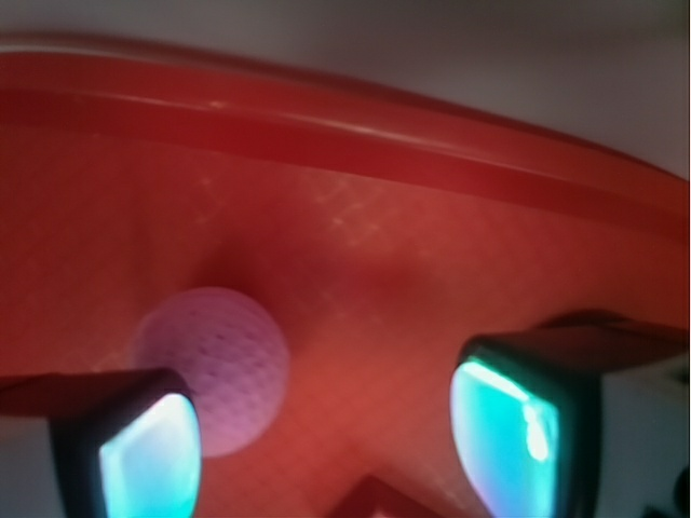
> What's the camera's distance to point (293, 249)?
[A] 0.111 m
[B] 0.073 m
A
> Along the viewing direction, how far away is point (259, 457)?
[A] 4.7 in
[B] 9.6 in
A
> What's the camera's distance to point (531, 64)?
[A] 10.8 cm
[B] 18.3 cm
A
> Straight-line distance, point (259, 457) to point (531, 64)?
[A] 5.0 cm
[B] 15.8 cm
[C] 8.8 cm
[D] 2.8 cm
B
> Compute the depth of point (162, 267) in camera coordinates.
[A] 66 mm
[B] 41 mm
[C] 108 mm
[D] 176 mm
C
